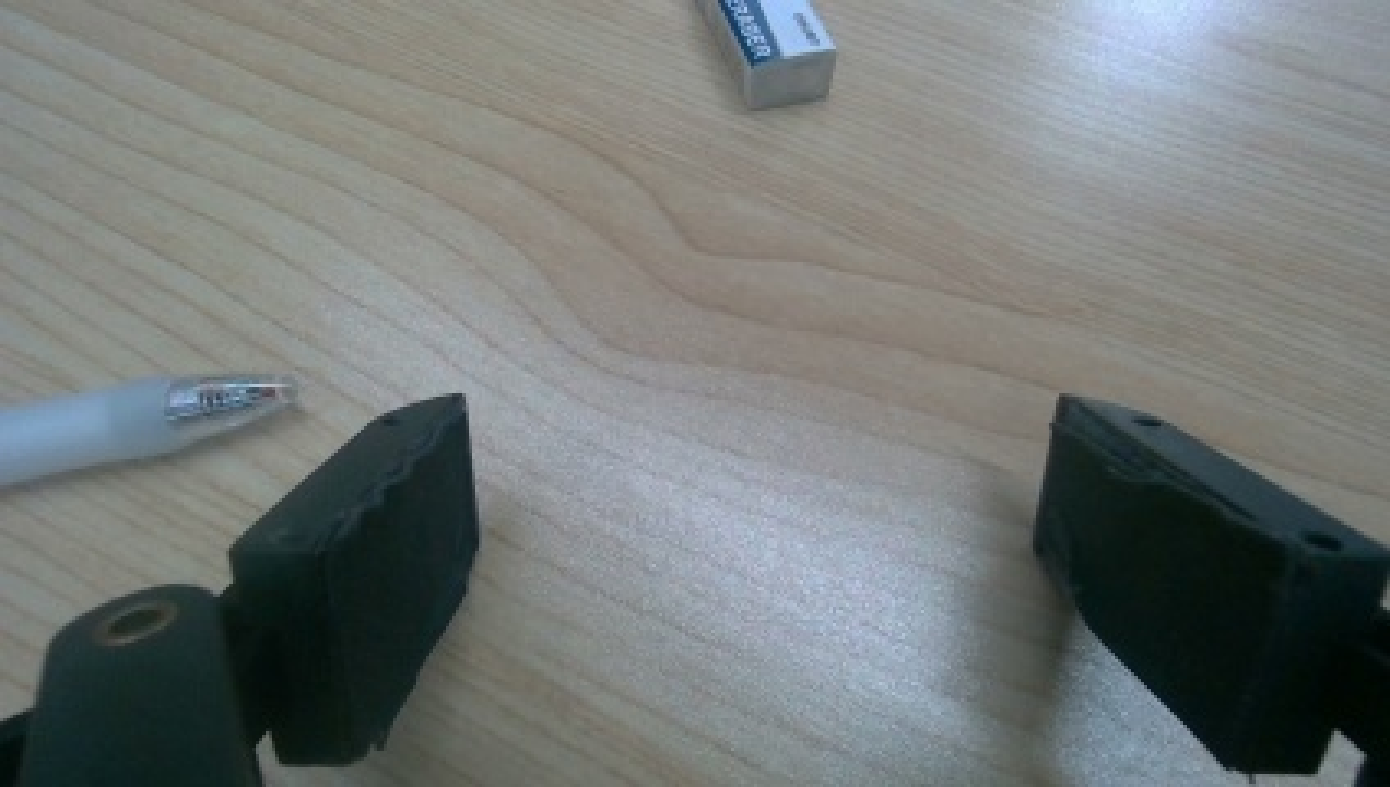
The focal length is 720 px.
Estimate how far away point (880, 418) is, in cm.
11.2
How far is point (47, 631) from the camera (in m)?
0.097
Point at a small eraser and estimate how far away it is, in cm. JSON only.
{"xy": [798, 73], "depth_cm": 14.0}
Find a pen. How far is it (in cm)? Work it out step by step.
Location: (142, 418)
Edge pixels: (138, 383), (153, 454)
Size in the image = √((153 - 138)² + (454 - 383)²) = 73 px
Actual size ≈ 1.1 cm
Distance = focal length · actual size / size in the image = 720 · 1.1 / 73 = 10.8 cm
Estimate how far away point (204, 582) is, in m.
0.100
